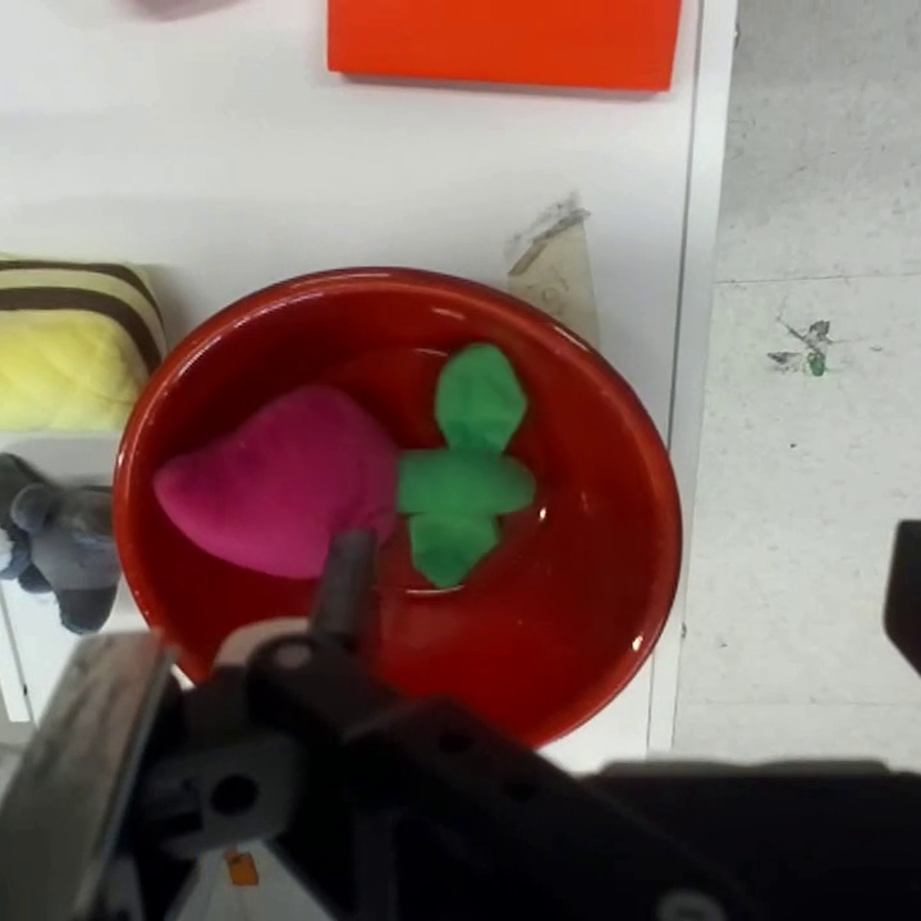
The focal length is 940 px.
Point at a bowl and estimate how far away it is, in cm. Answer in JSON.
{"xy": [530, 641], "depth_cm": 29.3}
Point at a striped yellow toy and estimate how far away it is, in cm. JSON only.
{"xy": [7, 343], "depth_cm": 25.0}
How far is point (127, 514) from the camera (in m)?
0.262
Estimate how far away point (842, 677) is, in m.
1.285
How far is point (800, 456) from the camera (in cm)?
115.9
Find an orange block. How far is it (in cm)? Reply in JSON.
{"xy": [548, 42], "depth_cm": 24.2}
